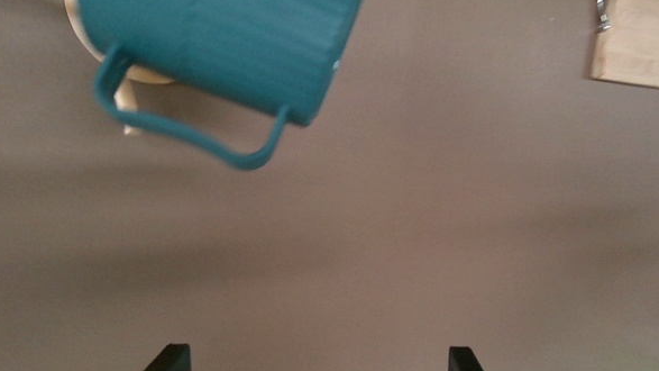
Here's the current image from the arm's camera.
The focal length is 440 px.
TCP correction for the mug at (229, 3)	Left: 34 millimetres, up: 130 millimetres
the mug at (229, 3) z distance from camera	160 millimetres
